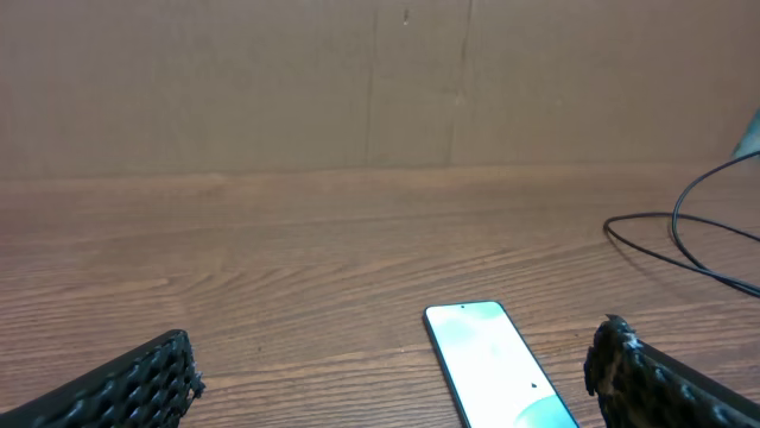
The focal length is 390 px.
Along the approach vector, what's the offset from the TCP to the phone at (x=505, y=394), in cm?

Roughly 12.2 cm.

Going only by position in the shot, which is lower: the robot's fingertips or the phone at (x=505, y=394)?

The phone at (x=505, y=394).

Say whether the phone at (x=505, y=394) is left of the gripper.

No.

